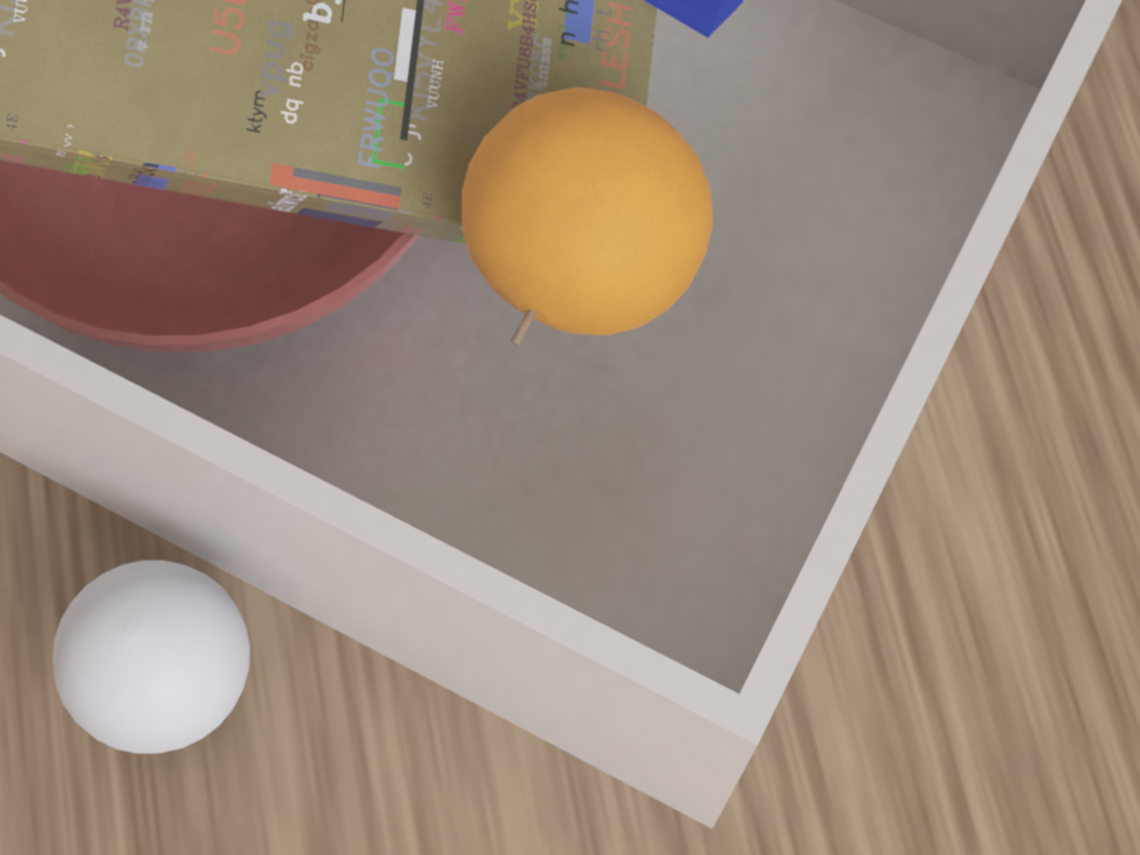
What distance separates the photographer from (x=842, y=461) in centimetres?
56.5

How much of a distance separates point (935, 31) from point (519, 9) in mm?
184

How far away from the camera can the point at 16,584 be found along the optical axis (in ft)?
1.80

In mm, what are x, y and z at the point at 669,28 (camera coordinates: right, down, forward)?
(36, -146, 629)

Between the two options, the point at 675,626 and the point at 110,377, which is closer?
the point at 110,377

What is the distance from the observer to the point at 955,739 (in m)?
0.53

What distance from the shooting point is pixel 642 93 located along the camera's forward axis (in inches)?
20.70

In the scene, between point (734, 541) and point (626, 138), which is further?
point (734, 541)

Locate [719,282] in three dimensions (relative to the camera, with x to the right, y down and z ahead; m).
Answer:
(0.051, -0.049, 0.590)

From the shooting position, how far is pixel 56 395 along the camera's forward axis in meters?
0.46

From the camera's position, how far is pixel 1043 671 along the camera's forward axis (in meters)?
0.54

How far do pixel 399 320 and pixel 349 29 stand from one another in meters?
0.12

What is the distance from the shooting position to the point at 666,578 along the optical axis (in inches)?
21.62

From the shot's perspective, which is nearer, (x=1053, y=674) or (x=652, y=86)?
(x=1053, y=674)

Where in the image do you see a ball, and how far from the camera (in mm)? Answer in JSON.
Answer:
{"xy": [151, 656], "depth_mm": 484}

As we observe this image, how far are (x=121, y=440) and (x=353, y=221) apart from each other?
10.1 cm

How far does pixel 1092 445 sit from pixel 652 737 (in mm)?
204

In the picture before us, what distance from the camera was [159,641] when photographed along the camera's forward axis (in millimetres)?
485
